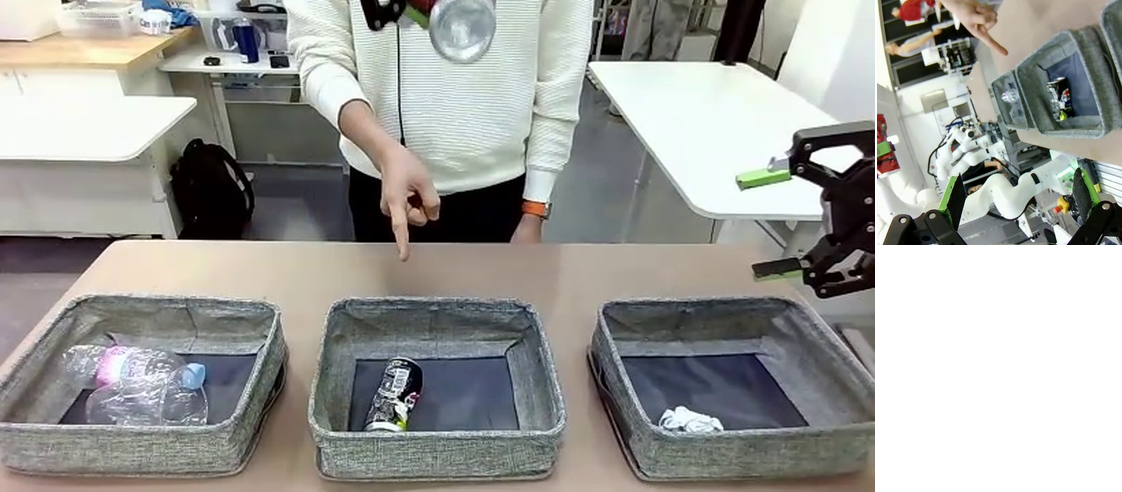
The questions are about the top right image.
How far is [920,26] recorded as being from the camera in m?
5.125

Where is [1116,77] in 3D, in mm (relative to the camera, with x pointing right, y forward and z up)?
(225, 343, 89)

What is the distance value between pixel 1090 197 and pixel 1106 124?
0.928ft

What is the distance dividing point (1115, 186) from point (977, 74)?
5.513ft

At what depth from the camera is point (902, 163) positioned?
4478 millimetres

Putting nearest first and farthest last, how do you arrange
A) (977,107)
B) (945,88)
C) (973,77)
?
(973,77), (977,107), (945,88)

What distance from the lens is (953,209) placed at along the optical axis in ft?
0.394

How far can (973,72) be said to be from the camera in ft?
6.987

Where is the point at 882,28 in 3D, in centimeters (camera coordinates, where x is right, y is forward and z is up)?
(-320.7, 449.0, 256.1)

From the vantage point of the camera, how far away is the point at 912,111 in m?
5.772

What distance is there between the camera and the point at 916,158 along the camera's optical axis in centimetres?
584.7

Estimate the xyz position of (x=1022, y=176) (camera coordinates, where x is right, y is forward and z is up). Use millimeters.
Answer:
(104, 901, -247)

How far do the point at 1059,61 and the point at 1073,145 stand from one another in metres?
0.257

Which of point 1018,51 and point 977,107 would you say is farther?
point 977,107

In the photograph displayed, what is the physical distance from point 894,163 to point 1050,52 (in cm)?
44.7

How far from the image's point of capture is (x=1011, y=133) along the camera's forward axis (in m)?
1.918

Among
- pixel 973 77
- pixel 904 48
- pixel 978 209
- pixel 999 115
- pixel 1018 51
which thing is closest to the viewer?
pixel 1018 51

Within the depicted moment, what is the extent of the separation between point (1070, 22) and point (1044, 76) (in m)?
0.202

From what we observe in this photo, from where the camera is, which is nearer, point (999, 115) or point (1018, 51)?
point (1018, 51)

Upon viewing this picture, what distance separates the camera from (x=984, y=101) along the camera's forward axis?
208.7cm

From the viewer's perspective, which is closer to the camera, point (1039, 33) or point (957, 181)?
point (957, 181)

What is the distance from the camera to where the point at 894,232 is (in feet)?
0.276

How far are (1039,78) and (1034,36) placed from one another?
135mm
